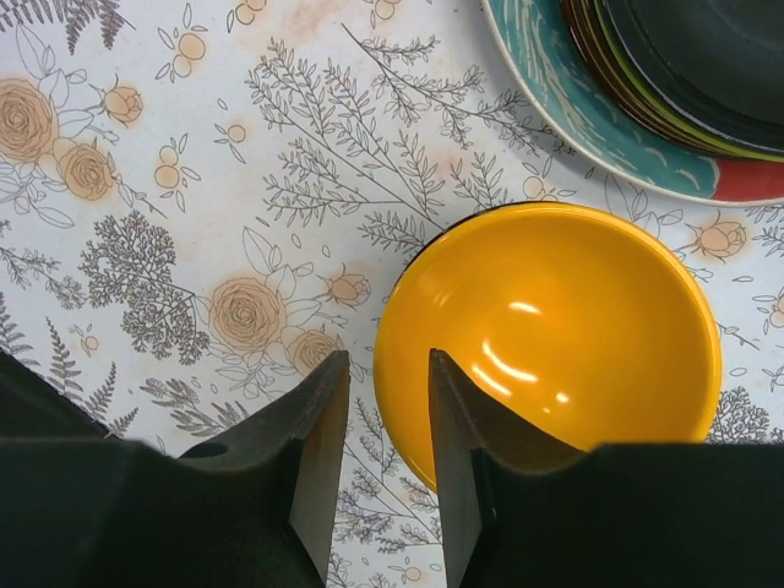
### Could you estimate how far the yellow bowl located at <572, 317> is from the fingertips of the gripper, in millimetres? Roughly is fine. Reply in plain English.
I'd put it at 85 mm.

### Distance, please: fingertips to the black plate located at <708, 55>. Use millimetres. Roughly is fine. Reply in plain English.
About 141 mm straight-line.

